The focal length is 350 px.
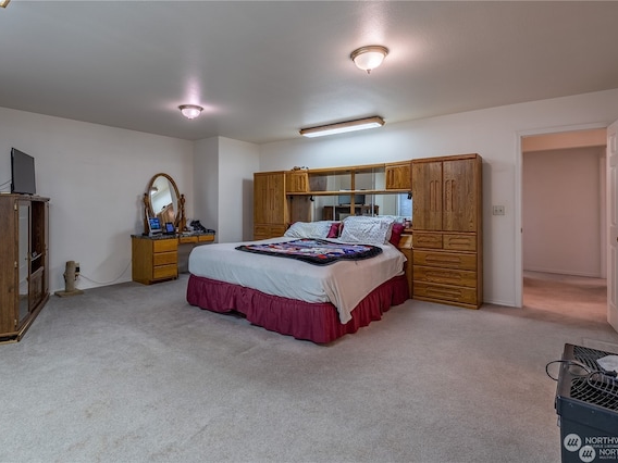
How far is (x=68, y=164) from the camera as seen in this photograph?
5.04m

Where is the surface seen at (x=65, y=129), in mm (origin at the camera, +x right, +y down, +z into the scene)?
(-3520, -1472, 5001)

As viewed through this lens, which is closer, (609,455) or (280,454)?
(609,455)

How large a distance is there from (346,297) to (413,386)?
105 cm

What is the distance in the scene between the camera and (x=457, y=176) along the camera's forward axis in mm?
4421

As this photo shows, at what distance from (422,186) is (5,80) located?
4819 millimetres

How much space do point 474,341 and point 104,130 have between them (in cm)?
582

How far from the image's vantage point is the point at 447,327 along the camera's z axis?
364cm

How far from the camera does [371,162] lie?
18.5 ft

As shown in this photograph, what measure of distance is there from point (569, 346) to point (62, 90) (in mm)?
4920

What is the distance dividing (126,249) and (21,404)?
12.9ft

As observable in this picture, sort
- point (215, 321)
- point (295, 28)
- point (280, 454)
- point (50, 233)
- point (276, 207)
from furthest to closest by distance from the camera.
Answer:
1. point (276, 207)
2. point (50, 233)
3. point (215, 321)
4. point (295, 28)
5. point (280, 454)

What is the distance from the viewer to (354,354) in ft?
9.63

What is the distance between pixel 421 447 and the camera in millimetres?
1810

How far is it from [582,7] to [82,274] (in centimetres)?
632

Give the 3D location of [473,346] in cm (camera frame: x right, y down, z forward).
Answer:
(146, 102, 315)

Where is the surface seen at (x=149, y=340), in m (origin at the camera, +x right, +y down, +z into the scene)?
(-1.47, 1.01, 3.21)

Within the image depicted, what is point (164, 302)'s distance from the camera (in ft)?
14.8

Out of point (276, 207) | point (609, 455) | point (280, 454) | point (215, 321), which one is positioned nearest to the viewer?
point (609, 455)

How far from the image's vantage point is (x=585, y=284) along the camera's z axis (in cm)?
578

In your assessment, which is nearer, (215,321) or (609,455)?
(609,455)

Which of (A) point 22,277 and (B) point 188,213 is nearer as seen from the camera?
(A) point 22,277

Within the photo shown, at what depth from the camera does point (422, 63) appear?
3.18 meters
